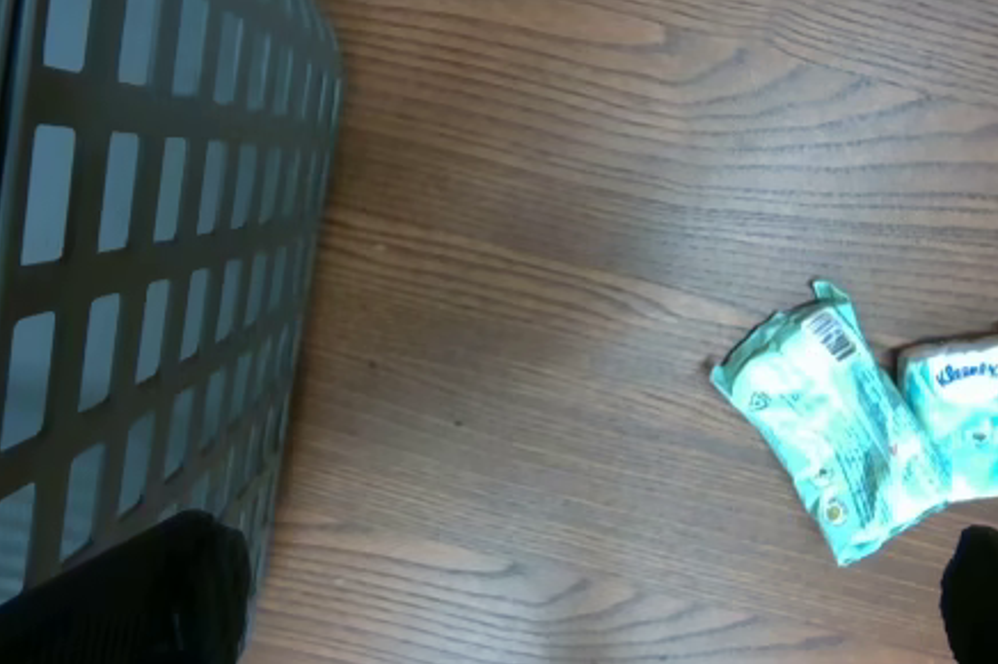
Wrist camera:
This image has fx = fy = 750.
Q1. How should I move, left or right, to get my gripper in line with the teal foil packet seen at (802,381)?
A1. Right.

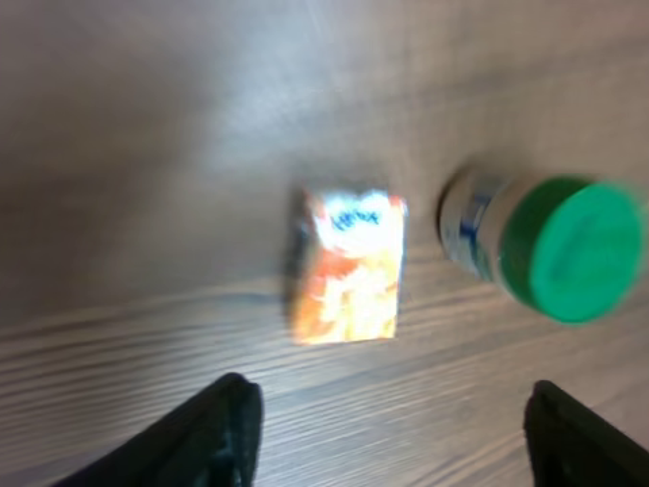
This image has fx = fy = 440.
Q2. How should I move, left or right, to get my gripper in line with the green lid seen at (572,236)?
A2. Right.

